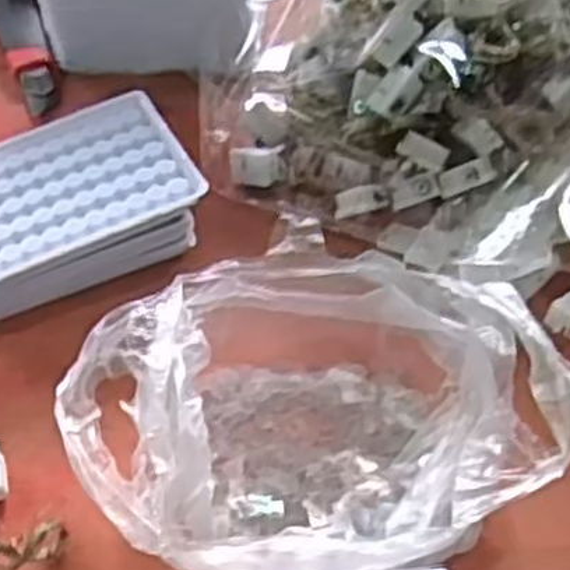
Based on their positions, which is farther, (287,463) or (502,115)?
(502,115)

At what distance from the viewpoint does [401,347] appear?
1.598 ft

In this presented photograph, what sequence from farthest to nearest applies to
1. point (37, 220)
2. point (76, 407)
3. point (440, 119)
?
point (440, 119)
point (37, 220)
point (76, 407)

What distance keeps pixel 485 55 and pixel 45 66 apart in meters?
0.276

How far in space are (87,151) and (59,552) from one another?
0.224 meters

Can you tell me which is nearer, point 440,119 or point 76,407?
point 76,407

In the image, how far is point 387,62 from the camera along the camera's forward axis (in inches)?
21.62

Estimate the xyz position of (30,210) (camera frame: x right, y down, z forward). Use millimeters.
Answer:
(-133, -39, 508)

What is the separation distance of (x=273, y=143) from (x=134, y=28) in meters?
0.112

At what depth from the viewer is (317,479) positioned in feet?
1.473

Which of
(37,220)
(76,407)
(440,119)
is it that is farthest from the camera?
(440,119)

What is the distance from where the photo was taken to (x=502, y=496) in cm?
39.8

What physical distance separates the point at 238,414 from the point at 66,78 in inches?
11.02

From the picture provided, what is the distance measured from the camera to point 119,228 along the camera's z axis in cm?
50.2

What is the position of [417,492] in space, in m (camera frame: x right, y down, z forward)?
(0.058, 0.091, 0.428)

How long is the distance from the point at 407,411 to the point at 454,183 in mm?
135

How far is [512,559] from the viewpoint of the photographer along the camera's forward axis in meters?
0.427

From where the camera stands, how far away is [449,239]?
52.7 cm

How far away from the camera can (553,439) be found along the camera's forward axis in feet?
1.355

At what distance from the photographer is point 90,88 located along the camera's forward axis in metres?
0.629

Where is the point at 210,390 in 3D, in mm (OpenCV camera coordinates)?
(-37, 52, 477)

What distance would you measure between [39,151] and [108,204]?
6.2 cm
